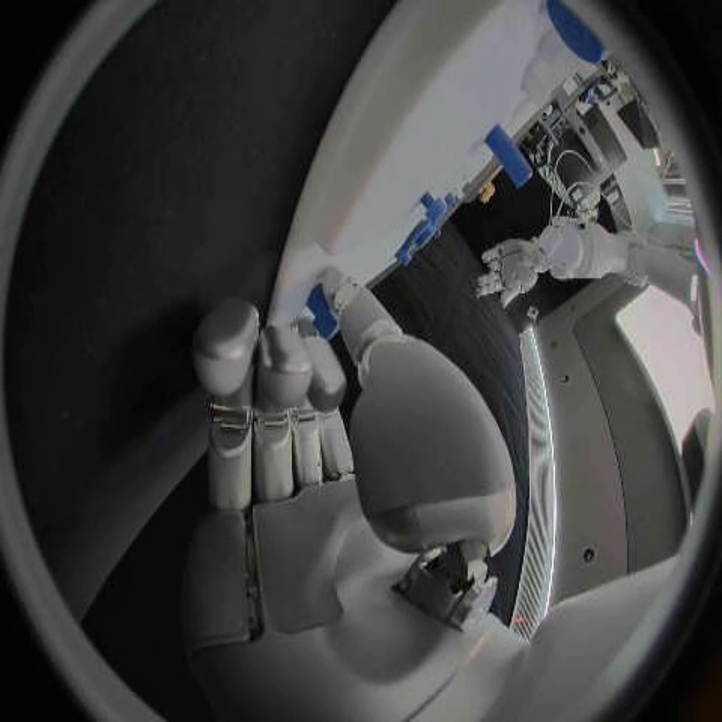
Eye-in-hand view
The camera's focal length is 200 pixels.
How far back from the lens is point (301, 187) (cm)? Round it.
=> 6 cm
Can you tell how far point (423, 303) is from the camera (cm)? Round it.
=> 101 cm
Could you estimate how far point (527, 336) is from the camera (cm)? Round it.
=> 216 cm
Can you tell if point (396, 309) is more than 200 cm away from the camera? (yes/no)
=> No
Need depth of point (268, 233) from the camera. Report lengths in cm. Round it.
=> 7 cm
does the camera sit more than 270 cm from point (509, 343)
(yes/no)
=> No
From this vantage point, how far off is point (492, 372) (cm)? Round it.
=> 122 cm
